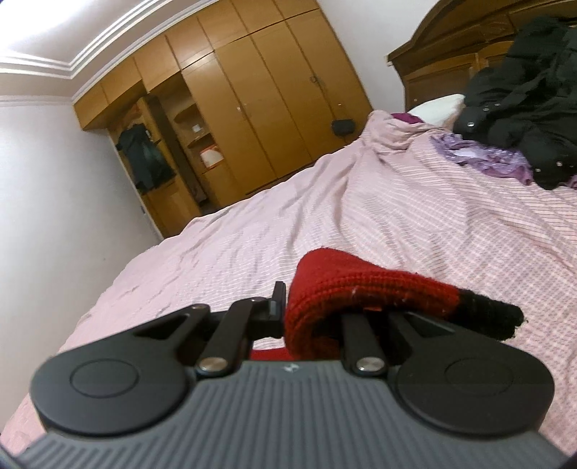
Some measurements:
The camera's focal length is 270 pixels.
Depth to the spot at [129, 234], please. Tell me briefly. About 2.83 meters from the camera.
The spot at [272, 97] farther than the spot at [408, 237] by? Tell me briefly. Close to 2.00 meters.
The spot at [387, 90] is how far from the camera? Answer in a sentence. I'd say 1.98 meters.
